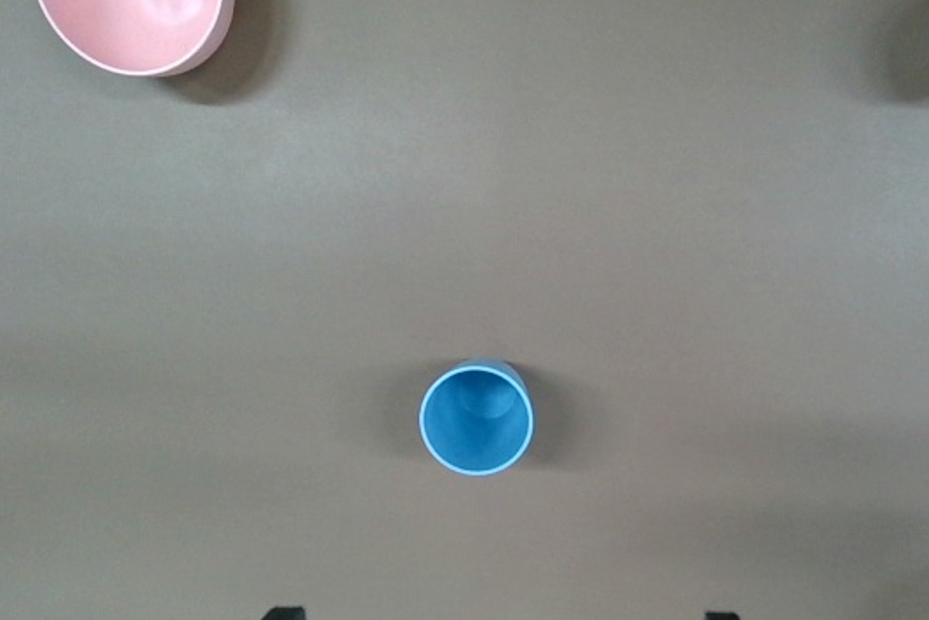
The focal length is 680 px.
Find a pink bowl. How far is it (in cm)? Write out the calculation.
Location: (133, 13)
Edges: (47, 19), (232, 19)
Apparent span = 232 − 47 = 185 px
Physical span ≈ 12.8 cm
Distance from the camera = focal length × physical span ÷ apparent span = 680 × 12.8 ÷ 185 = 47.0 cm
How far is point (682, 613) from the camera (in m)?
0.61
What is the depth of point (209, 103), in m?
0.53
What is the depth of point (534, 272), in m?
0.55
